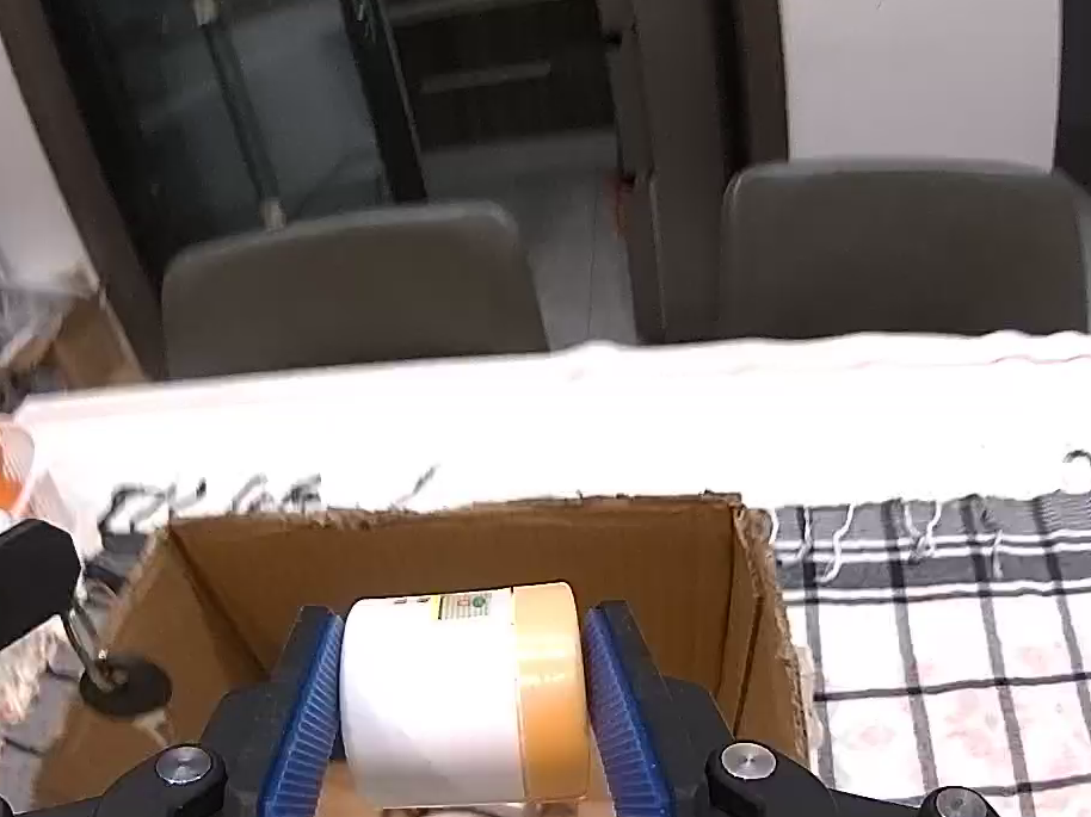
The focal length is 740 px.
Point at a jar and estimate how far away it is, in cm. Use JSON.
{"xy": [439, 700], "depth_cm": 10.2}
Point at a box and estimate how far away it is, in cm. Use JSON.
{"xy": [762, 605], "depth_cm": 21.8}
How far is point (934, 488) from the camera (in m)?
0.392
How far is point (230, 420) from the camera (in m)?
0.618
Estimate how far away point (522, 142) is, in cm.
314.7
